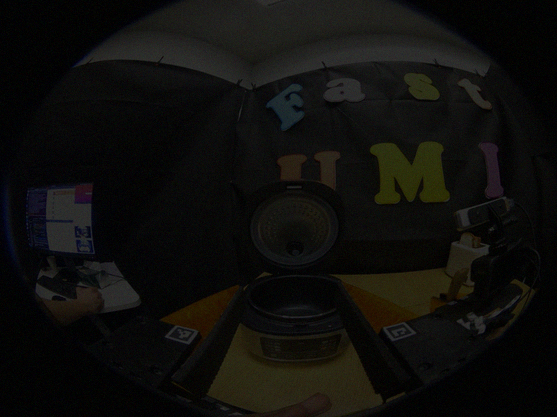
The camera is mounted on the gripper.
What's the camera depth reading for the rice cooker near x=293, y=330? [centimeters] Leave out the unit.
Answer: 19.5
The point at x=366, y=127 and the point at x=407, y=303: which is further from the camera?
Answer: point at x=366, y=127
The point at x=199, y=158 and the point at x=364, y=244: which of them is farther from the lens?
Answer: point at x=199, y=158
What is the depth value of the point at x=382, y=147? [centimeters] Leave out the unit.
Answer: 63.3
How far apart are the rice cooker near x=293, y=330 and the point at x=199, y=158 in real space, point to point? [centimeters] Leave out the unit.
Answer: 92.8
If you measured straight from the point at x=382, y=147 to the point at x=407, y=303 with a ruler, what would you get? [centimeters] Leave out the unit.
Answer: 66.8
